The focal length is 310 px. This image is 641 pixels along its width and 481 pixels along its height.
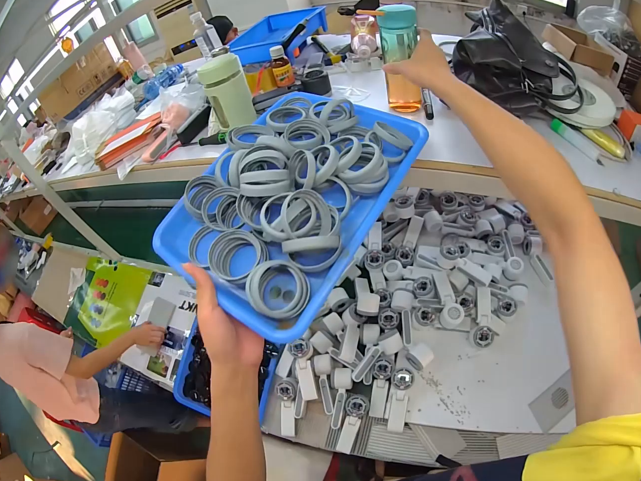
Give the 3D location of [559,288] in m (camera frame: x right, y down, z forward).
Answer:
(0.220, 0.041, 0.218)

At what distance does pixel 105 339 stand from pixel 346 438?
44.07 inches

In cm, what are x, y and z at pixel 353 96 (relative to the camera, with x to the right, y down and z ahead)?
(6.3, -29.8, 57.9)

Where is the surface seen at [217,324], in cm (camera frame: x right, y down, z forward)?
(-10.8, 8.5, 29.5)

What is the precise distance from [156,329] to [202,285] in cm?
80.3

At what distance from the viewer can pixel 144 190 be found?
1535mm

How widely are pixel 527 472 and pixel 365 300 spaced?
2.209 ft

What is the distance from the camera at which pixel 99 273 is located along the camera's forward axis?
4.068ft

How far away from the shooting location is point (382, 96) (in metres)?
0.573

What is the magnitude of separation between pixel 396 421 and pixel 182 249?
62.7 cm

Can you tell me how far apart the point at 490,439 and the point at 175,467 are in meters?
1.132

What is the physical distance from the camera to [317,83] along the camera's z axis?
0.573 m

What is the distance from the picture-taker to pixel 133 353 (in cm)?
96.1

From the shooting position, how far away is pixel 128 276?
1170 mm

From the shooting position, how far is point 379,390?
2.341 ft

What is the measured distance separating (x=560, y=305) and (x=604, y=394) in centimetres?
10.1

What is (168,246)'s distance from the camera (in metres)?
0.368

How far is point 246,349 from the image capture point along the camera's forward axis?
0.315m
